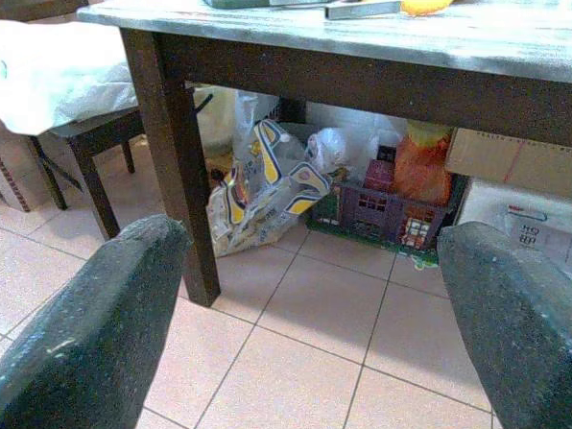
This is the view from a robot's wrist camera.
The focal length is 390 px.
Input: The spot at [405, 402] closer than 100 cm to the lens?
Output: yep
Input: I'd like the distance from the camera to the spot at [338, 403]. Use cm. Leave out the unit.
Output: 79.2
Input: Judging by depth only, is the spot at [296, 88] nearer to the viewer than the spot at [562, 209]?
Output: yep
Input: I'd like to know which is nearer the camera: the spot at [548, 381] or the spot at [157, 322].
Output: spot at [548, 381]
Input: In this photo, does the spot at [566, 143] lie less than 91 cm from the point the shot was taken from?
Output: yep
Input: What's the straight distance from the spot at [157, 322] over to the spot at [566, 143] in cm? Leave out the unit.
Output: 48.6
